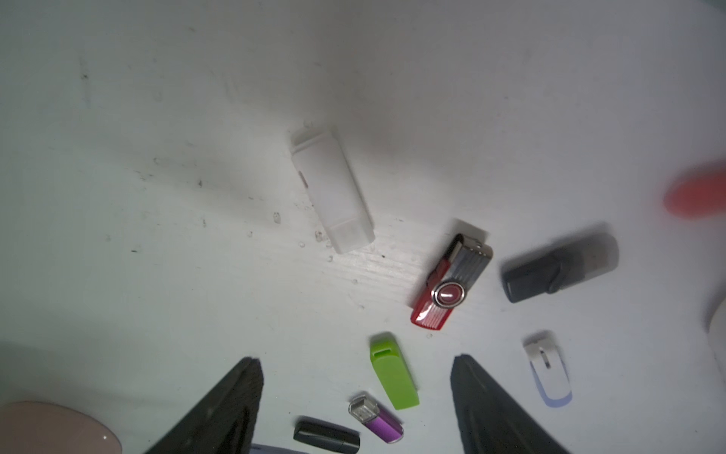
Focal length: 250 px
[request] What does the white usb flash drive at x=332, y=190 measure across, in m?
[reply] 0.023 meters
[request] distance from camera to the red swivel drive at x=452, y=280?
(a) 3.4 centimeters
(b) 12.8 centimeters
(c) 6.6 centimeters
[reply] b
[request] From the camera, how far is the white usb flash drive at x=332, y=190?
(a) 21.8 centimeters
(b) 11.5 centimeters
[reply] b
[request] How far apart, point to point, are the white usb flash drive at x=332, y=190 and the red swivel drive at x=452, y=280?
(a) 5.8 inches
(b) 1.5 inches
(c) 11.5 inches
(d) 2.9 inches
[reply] d
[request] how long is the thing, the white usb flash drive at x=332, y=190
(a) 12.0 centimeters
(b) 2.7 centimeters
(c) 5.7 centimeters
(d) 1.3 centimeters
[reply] c
